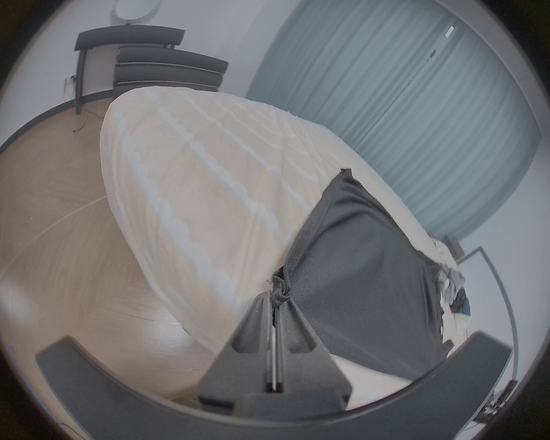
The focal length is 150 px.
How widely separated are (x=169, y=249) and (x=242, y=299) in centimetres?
7.7

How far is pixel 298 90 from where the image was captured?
1371 millimetres

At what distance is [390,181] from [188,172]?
5.705 ft

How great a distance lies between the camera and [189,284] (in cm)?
11.0

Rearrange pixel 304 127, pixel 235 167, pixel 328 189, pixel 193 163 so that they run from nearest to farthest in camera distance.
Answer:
1. pixel 193 163
2. pixel 235 167
3. pixel 328 189
4. pixel 304 127

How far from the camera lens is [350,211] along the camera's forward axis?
0.241 m

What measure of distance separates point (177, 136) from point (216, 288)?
20.1cm

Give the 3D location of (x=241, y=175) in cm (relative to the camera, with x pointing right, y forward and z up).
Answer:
(-4.1, 17.7, 5.5)

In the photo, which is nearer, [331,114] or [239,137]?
[239,137]

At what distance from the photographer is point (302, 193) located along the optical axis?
8.83 inches

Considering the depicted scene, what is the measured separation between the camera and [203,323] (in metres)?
0.125

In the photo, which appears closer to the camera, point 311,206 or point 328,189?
point 311,206

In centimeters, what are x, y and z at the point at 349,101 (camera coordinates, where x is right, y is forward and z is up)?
(76.2, 115.7, 121.0)

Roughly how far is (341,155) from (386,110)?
1.168 m

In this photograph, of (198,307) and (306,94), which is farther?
(306,94)

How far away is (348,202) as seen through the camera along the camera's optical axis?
260 mm

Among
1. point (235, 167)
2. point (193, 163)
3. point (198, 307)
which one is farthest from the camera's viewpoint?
point (235, 167)

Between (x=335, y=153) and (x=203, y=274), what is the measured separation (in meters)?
0.636

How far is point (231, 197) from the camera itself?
0.151m

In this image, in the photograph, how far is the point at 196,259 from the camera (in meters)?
0.110

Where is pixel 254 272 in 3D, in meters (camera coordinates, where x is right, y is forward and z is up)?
(-0.016, 0.119, -0.044)

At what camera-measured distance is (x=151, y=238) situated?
119 mm

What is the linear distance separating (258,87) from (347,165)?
197.1 centimetres
